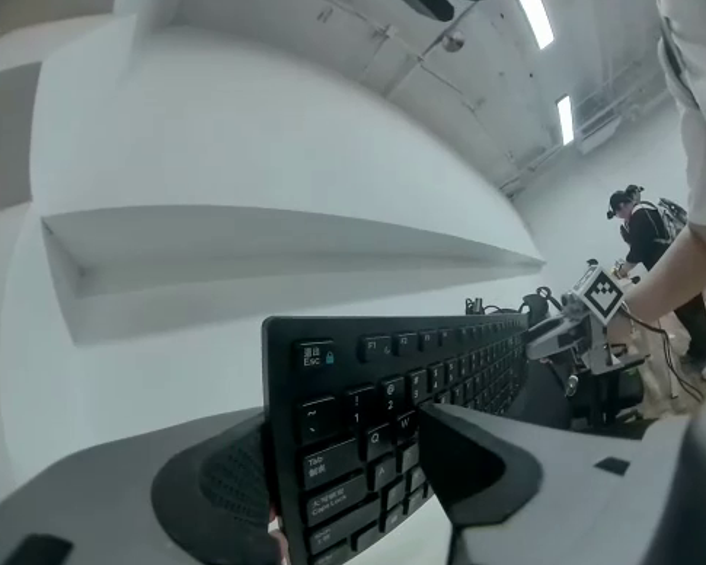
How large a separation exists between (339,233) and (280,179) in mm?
191

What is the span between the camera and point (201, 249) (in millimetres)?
390

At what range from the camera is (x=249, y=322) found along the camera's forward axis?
421 mm

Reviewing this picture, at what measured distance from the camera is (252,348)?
399 mm

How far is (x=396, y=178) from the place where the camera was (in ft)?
2.506

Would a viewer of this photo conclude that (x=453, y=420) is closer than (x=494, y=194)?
Yes

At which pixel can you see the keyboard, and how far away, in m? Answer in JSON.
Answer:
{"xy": [351, 437], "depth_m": 0.089}

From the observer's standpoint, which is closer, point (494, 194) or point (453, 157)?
point (453, 157)

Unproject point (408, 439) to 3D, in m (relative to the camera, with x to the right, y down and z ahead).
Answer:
(0.031, 0.086, 0.102)

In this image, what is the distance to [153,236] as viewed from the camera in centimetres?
30.1

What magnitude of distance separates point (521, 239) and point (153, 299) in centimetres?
309.9

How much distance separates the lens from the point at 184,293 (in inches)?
14.60

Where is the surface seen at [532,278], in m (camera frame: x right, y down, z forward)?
(2.290, -0.079, 2.368)

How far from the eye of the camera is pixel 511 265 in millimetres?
1908

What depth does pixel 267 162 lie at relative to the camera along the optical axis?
16.85 inches

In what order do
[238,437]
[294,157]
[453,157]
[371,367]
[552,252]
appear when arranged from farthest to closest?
[552,252] > [453,157] > [294,157] > [371,367] > [238,437]

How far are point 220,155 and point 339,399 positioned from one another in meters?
0.487

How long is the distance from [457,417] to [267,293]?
1.509 ft
